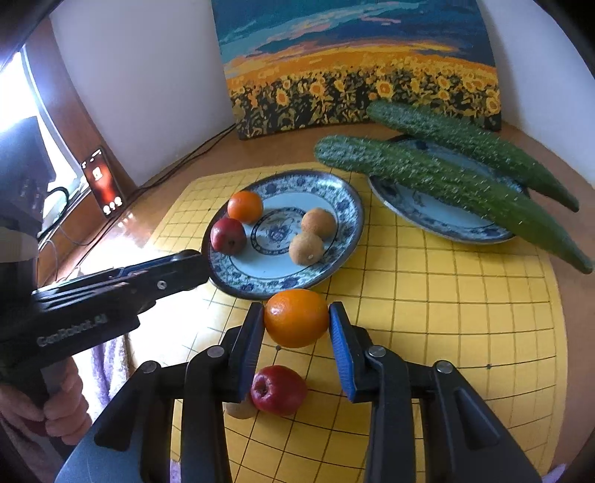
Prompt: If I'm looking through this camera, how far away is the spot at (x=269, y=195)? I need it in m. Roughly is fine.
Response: 0.24 metres.

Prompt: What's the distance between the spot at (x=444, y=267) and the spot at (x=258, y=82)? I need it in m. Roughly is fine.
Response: 0.40 metres.

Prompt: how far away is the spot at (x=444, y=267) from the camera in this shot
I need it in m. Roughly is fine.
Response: 0.14 metres.

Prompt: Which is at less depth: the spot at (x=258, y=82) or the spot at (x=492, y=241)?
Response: The spot at (x=492, y=241).

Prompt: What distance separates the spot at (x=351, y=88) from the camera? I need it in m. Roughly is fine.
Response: 0.29 metres.

